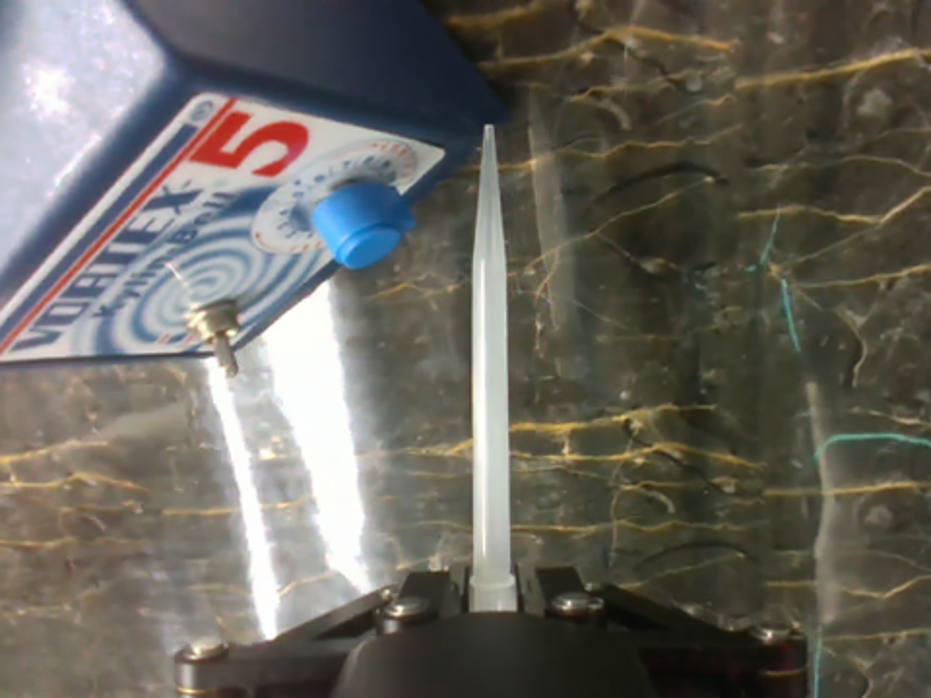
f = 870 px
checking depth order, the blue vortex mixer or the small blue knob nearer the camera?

blue vortex mixer

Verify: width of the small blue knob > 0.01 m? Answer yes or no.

Yes

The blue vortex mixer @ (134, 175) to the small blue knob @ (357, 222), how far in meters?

0.059

